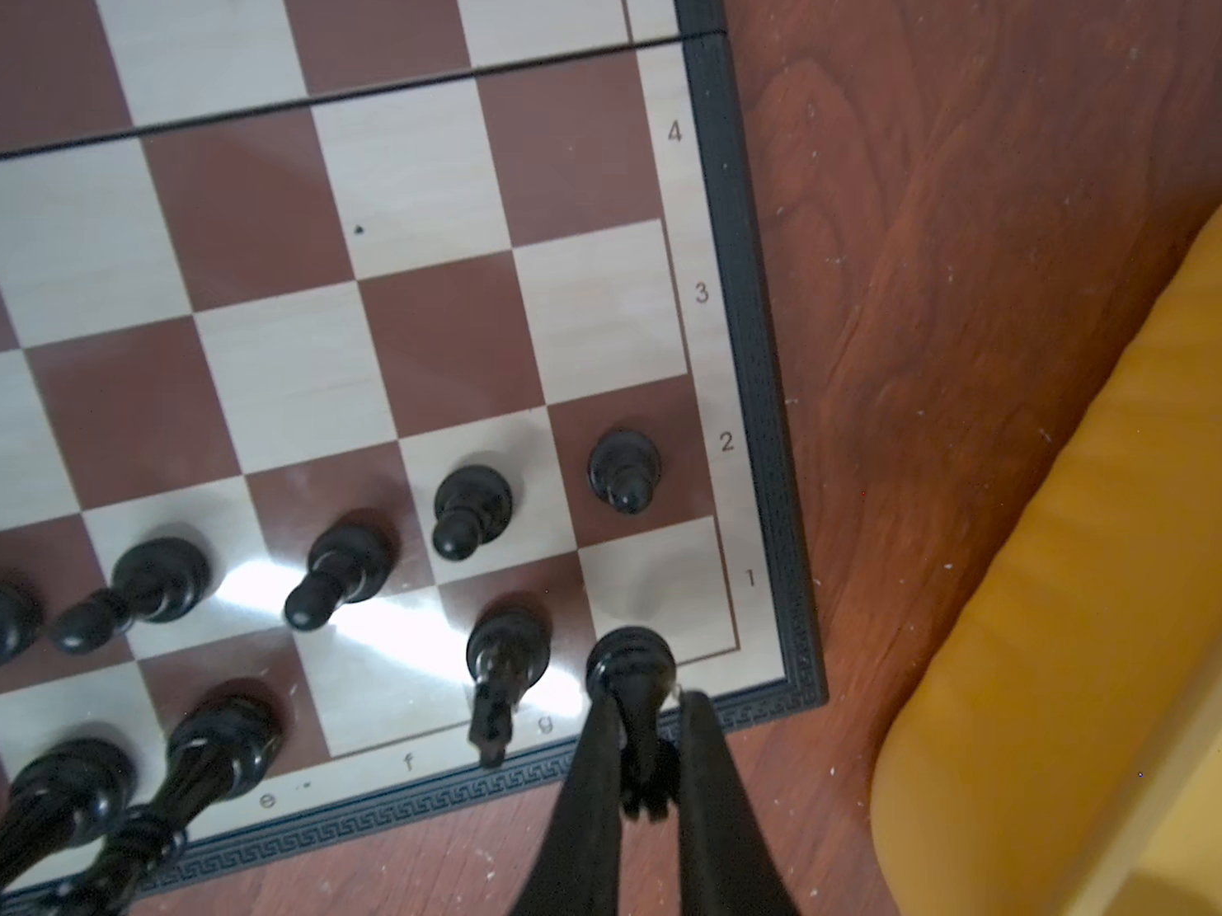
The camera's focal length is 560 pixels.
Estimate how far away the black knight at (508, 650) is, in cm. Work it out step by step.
Actual span: about 3.1 cm
Edges: (469, 735), (533, 599)
Span in pixels = sqrt((533 - 469)^2 + (735 - 599)^2) = 150 px
Depth = focal length * actual span / span in pixels = 560 * 3.1 / 150 = 11.6 cm
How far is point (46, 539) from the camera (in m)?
0.11
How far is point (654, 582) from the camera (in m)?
0.13
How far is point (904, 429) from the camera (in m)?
0.15
